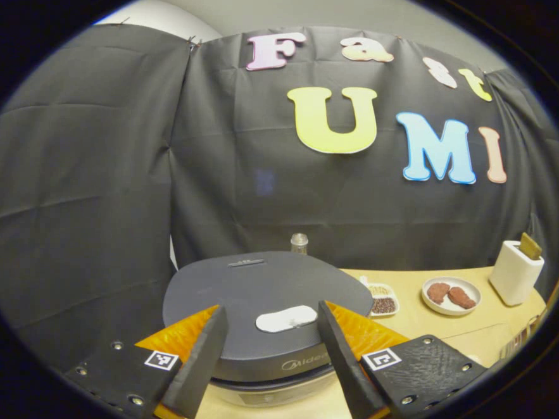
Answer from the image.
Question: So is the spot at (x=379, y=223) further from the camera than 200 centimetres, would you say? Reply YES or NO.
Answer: NO

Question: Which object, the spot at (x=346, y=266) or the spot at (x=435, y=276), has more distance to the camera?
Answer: spot at (x=346, y=266)

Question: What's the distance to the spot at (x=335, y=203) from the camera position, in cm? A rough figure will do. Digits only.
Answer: 75

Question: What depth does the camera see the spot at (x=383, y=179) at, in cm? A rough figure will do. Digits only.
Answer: 70

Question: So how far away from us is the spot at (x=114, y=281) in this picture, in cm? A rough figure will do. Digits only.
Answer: 53

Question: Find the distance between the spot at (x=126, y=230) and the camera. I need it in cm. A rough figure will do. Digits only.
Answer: 62

